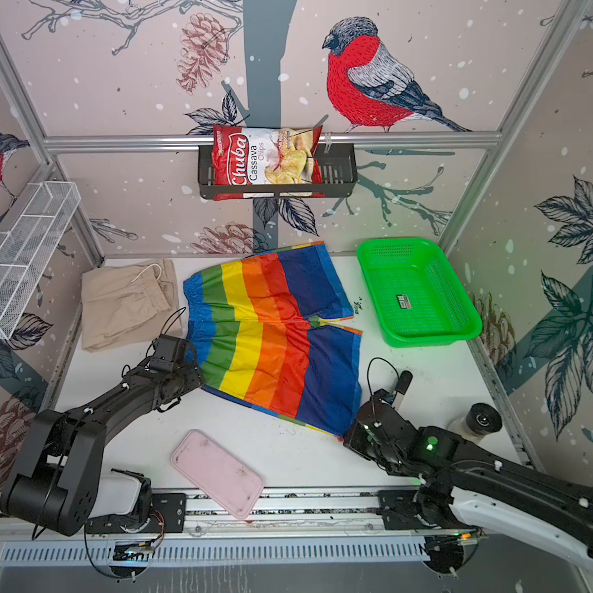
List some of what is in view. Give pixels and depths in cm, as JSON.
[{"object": "pink plastic tray", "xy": [215, 472], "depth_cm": 77.6}, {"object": "red cassava chips bag", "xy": [242, 155], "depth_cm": 90.5}]
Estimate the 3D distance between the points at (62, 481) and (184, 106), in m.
0.854
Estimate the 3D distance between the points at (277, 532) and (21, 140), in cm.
108.6
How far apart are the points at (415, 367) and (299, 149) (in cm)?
65.2
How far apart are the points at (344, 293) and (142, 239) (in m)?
0.702
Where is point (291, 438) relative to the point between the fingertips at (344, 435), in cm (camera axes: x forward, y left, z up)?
0.6, 12.3, -1.0
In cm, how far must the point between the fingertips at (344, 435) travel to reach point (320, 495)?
14.0
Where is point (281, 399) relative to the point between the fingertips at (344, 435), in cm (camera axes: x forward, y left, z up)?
5.9, 14.2, 6.6
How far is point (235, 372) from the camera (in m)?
0.936
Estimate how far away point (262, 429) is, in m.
0.863
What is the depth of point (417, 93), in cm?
90.5
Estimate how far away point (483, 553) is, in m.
0.698
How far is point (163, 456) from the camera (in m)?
0.834
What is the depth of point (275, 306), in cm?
106.2
